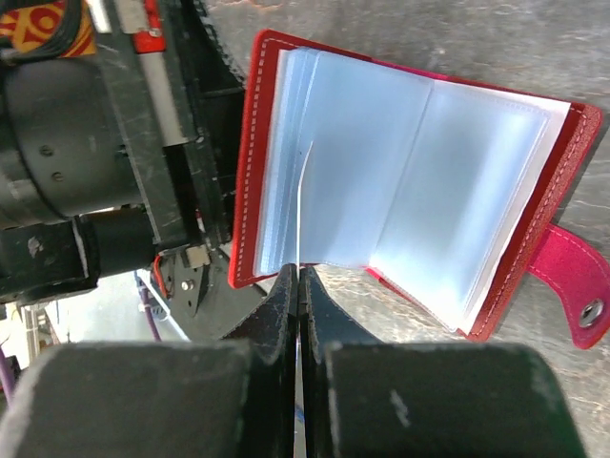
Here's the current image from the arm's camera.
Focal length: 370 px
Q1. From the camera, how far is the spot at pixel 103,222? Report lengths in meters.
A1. around 0.335 metres

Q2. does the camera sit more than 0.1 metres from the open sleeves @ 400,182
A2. yes

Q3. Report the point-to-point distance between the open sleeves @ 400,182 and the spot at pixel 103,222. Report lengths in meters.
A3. around 0.279 metres

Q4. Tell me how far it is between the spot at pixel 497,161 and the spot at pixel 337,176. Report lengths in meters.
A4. around 0.062 metres

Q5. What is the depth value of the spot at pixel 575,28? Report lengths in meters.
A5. around 0.129 metres

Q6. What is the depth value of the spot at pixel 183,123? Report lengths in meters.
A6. around 0.122 metres

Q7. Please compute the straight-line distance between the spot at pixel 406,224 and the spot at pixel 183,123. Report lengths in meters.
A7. around 0.106 metres

